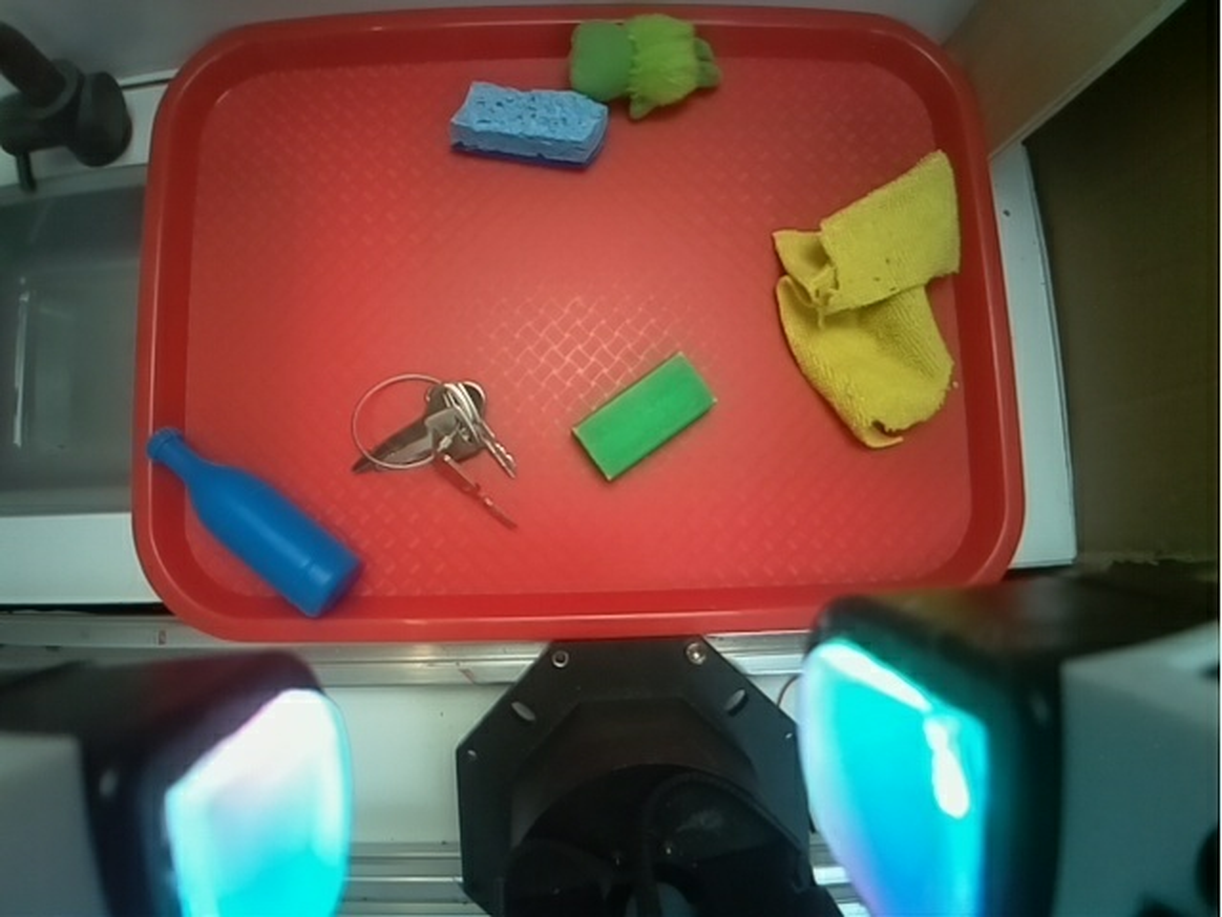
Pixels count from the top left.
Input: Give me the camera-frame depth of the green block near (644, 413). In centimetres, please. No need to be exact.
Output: 28
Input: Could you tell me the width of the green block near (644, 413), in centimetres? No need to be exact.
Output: 3
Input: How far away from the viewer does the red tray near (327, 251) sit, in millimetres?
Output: 297
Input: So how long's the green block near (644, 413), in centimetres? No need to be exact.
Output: 6
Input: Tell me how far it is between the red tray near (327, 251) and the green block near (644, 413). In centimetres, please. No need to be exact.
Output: 17
